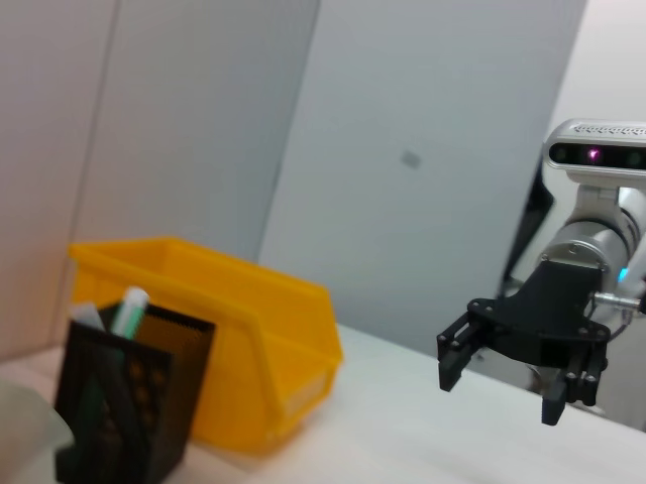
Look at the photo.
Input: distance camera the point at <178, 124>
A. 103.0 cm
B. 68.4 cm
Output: B
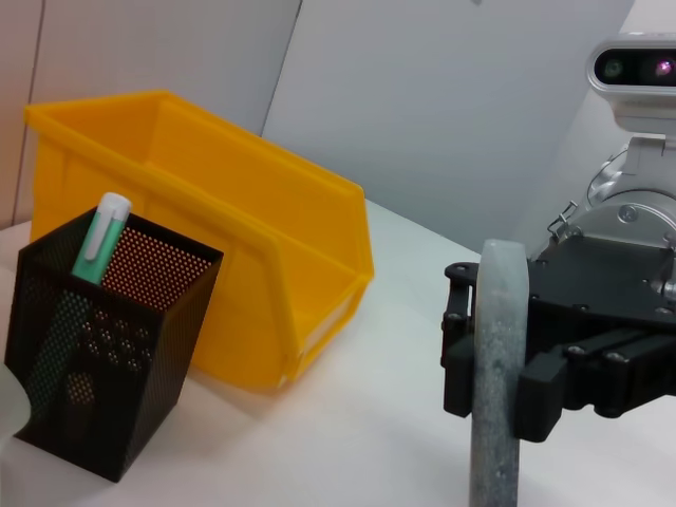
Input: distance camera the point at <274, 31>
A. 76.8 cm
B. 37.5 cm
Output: A
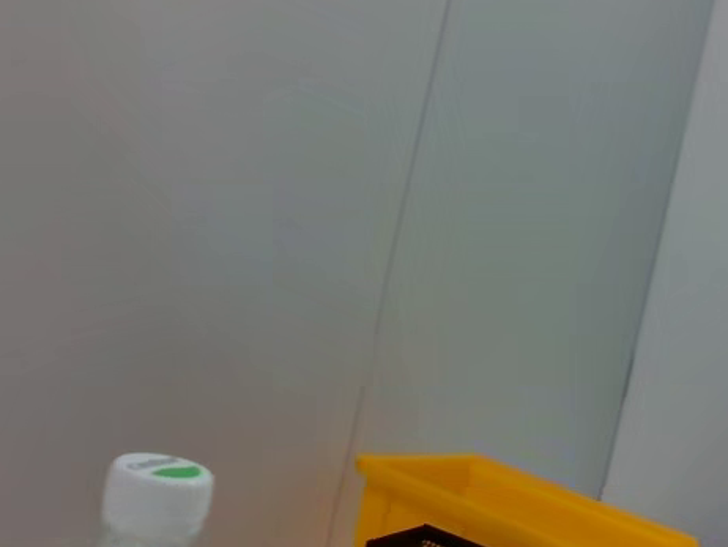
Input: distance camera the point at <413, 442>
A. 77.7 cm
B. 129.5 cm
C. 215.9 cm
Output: A
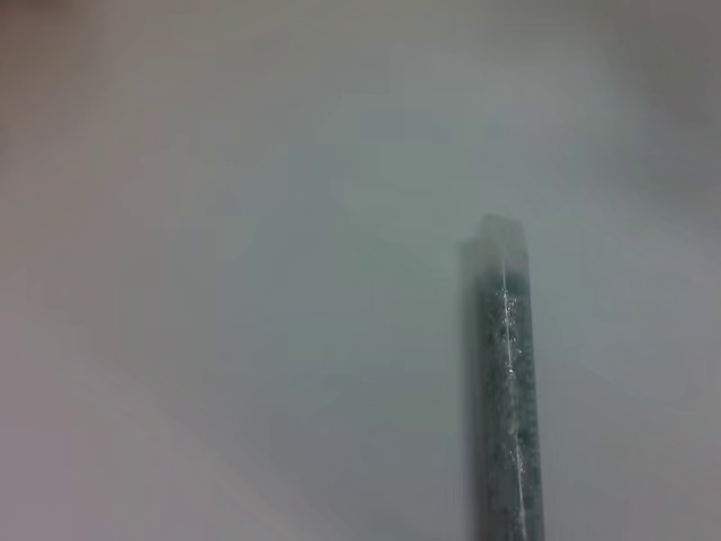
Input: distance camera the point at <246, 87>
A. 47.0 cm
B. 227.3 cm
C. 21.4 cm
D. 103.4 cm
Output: C
